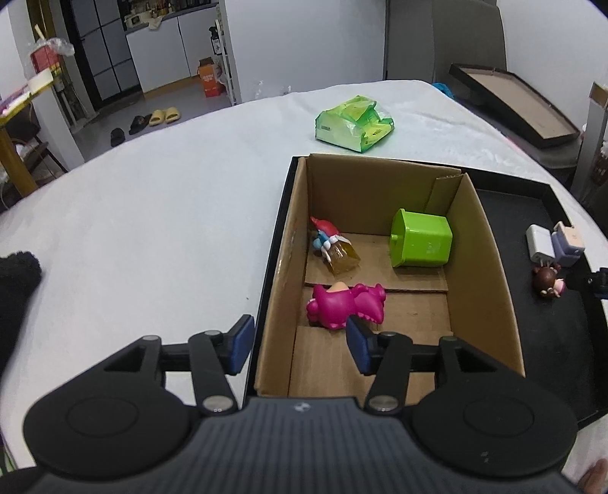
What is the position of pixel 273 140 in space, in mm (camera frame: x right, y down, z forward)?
(-47, -194, 460)

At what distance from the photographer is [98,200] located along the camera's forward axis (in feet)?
1.348

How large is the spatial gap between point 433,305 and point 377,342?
0.562ft

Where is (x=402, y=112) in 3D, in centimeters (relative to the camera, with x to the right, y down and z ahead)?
(21.6, -29.6, 51.3)

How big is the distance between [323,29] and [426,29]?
550mm

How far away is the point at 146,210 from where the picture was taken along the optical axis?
37.3 cm

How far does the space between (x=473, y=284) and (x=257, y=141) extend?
1.337 ft

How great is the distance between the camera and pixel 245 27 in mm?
1058

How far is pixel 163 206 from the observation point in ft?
1.229

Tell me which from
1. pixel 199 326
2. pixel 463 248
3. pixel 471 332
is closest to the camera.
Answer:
pixel 471 332

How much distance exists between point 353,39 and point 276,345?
1.713m

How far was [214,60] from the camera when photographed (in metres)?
1.643

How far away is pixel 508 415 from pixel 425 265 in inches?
8.67

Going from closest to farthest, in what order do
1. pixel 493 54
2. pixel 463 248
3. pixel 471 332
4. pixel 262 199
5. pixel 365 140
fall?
1. pixel 471 332
2. pixel 463 248
3. pixel 262 199
4. pixel 365 140
5. pixel 493 54

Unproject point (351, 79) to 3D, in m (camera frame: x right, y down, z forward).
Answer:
(0.314, -1.053, 1.457)

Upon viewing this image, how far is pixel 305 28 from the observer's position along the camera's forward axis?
1.141 metres

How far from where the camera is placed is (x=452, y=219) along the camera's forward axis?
241 millimetres

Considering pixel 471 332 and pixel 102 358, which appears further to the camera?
pixel 102 358

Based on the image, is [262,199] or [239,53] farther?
[239,53]

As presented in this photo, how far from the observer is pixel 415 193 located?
24.6 centimetres

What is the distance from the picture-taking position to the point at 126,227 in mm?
356

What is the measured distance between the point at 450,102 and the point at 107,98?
3224mm

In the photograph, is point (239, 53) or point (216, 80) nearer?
point (239, 53)
